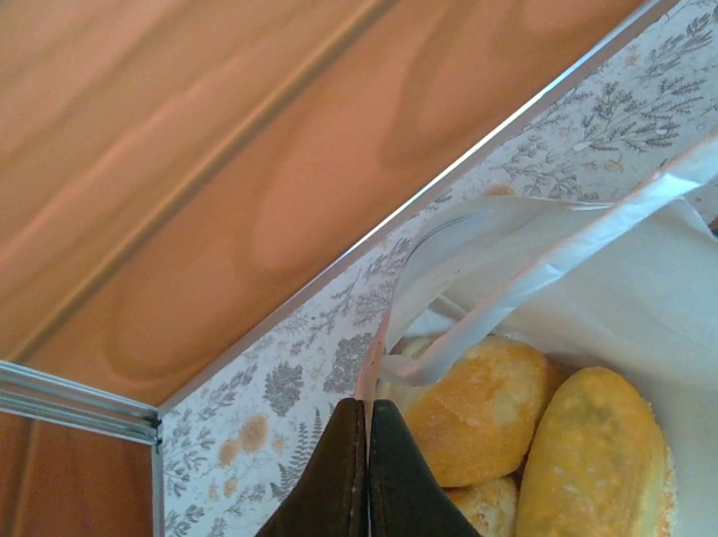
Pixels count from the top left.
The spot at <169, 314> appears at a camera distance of 54.7 centimetres.
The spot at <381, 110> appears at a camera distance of 46.8 centimetres.
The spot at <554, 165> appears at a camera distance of 42.9 centimetres.
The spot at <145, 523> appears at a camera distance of 55.8 centimetres.
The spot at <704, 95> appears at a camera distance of 37.6 centimetres.
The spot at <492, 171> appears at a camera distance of 47.1 centimetres.
